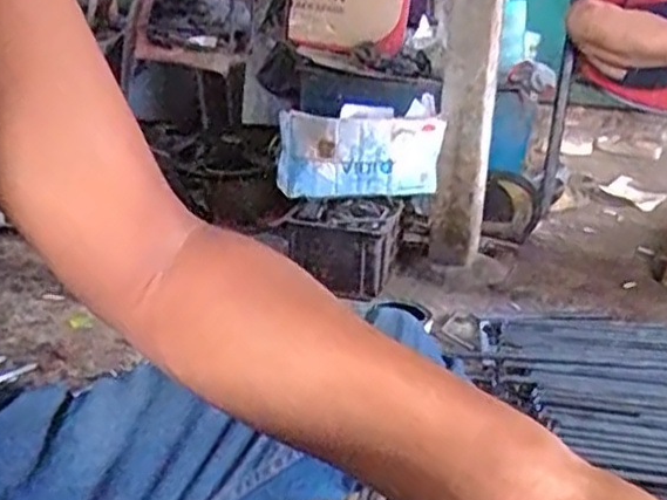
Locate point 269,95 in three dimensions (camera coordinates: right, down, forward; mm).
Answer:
(-202, -484, 2528)

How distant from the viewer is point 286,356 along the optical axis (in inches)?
14.34

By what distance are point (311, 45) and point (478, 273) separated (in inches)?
33.20

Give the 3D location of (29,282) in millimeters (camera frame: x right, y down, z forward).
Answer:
(-636, 69, 1699)

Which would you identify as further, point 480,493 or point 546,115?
point 546,115

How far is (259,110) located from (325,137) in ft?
2.884

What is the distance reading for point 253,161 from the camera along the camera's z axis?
2238 mm

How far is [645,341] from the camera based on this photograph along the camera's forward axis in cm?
130.7

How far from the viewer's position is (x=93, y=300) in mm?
407

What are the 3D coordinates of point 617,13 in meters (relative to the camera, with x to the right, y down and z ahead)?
(0.723, -0.603, 2.043)

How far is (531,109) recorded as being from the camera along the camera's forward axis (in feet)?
6.429

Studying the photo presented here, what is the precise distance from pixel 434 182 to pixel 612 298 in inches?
21.67

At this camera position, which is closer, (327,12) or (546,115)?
(327,12)

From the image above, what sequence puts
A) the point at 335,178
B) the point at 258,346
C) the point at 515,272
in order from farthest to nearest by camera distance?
the point at 515,272 → the point at 335,178 → the point at 258,346

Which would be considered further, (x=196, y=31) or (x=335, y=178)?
(x=196, y=31)

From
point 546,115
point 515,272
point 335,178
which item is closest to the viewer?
point 335,178

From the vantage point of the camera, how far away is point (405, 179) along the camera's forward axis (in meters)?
1.751

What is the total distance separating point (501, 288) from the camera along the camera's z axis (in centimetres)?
184.4

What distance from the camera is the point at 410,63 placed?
2133 millimetres

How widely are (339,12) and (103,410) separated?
6.098 ft

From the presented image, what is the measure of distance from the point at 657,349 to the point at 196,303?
1079 millimetres

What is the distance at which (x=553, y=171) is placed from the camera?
244.2 cm

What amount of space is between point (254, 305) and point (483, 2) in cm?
141.7
